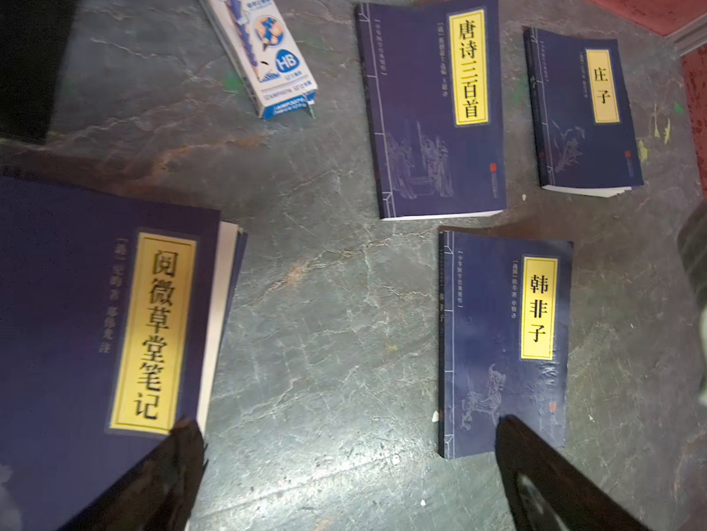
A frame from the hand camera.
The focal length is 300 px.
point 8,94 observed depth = 0.14 metres.
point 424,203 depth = 0.27 metres.
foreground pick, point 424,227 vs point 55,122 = Point 55,122.
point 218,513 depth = 0.19 metres.
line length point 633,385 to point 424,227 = 0.36 metres.
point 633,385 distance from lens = 0.38 metres.
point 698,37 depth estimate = 0.55 metres.
